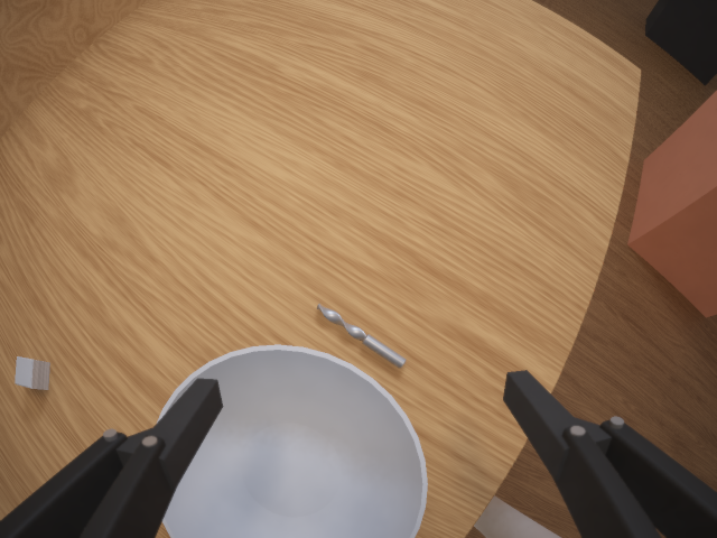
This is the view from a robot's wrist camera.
Question: What depth would a depth sensor at the camera report for the cube at [33, 373]? Give it in inches. Leave out the unit.
Answer: 8.4

Question: Looking at this photo, what's the depth of the surface at [0, 358]? Give it in inches. Leave out the unit.
Answer: 9.2

Question: which is deeper the surface at [403, 156] or the bowl at [299, 453]
Answer: surface at [403, 156]

Question: Depth estimate for the surface at [152, 285], please. Give it in inches. Leave out the unit.
Answer: 10.5

Question: what depth is the surface at [490, 93] at
Give it in inches. Leave out the unit.
Answer: 13.5

